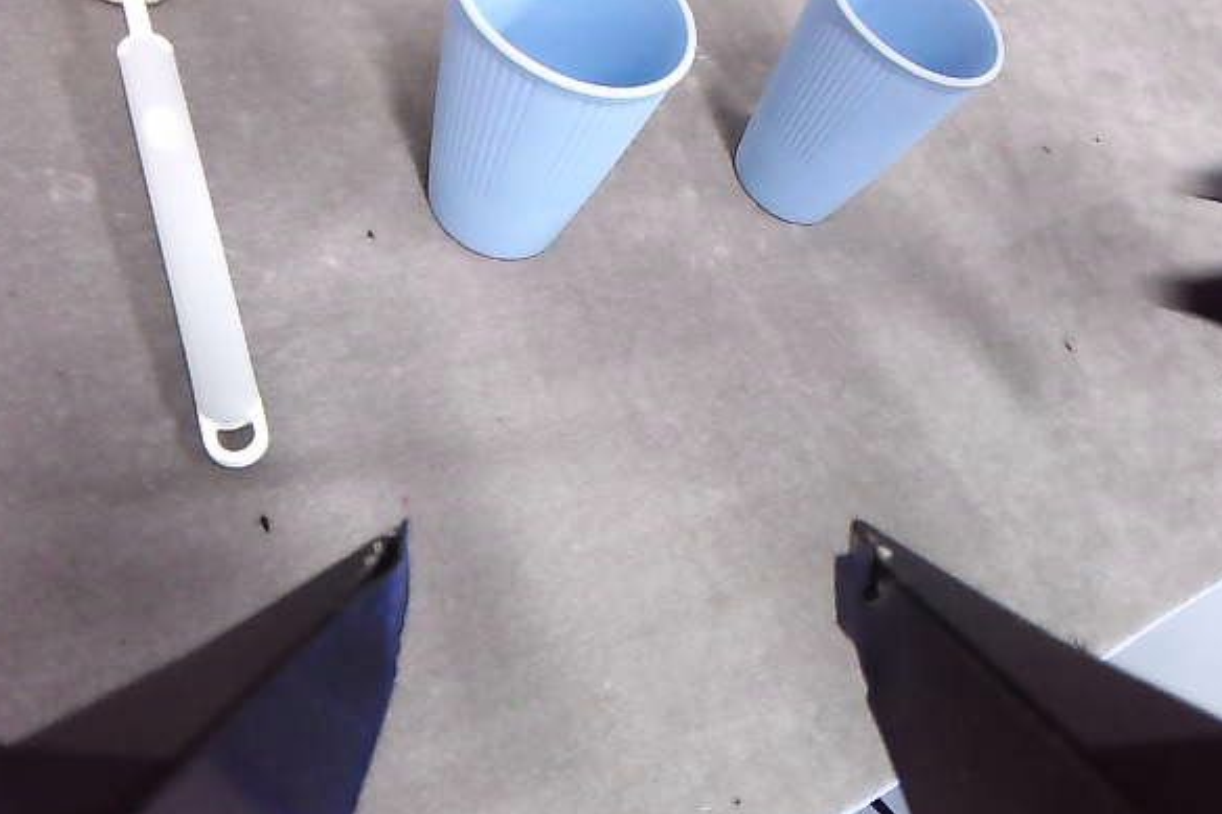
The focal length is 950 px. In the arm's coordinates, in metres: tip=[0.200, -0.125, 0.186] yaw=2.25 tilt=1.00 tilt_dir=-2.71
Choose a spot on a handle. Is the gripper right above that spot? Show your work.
Handle: at (227, 396)
Going straight down, the gripper lands at: (404, 792)
Offset right in the picture ≈ -0.073 m
Offset up in the picture ≈ 0.107 m
Picture right, in the arm's axes = (cos(yaw), sin(yaw)) = (cos(2.25), sin(2.25)) = (-0.628, 0.778)
Picture up, in the arm's axes = (-sin(yaw), cos(yaw)) = (-0.778, -0.628)
Move = offset right × picture right + offset up × picture up = -0.073 × (-0.628, 0.778) + 0.107 × (-0.778, -0.628) = (-0.037, -0.124) m
Target = tip + move = (0.200, -0.125) + (-0.037, -0.124) = (0.163, -0.249) m
Distance to move = √((-0.037)² + (-0.124)²) = 0.129 m
Lined up (within 0.02 m)? 0.129 ≥ 0.02, so no
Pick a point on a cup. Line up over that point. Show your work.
Cup: at (566, 30)
Going straight down, the gripper lands at: (404, 792)
Offset right in the picture ≈ 0.013 m
Offset up in the picture ≈ 0.255 m
Picture right, in the arm's axes = (cos(yaw), sin(yaw)) = (cos(2.25), sin(2.25)) = (-0.628, 0.778)
Picture up, in the arm's axes = (-sin(yaw), cos(yaw)) = (-0.778, -0.628)
Move = offset right × picture right + offset up × picture up = 0.013 × (-0.628, 0.778) + 0.255 × (-0.778, -0.628) = (-0.207, -0.150) m
Target = tip + move = (0.200, -0.125) + (-0.207, -0.150) = (-0.007, -0.275) m
Distance to move = √((-0.207)² + (-0.150)²) = 0.256 m
Lined up to begin with (within 0.02 m)? 0.256 ≥ 0.02, so no
